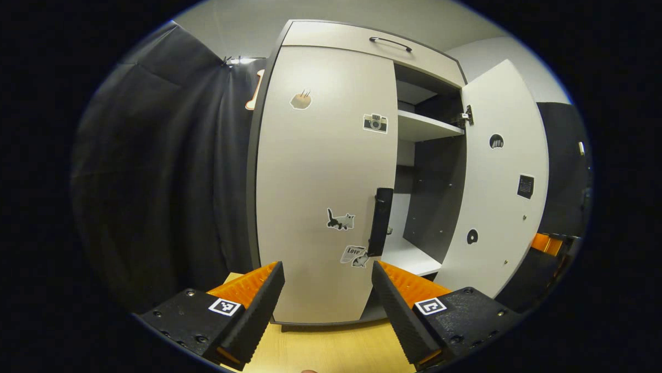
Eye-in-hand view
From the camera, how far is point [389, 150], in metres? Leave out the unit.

0.309

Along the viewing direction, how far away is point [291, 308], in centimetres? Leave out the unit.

32.8

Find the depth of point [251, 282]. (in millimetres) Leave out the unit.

96

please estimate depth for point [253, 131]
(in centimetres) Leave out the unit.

26.0

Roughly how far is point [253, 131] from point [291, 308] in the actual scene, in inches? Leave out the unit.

17.7

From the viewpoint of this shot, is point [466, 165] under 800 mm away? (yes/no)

yes

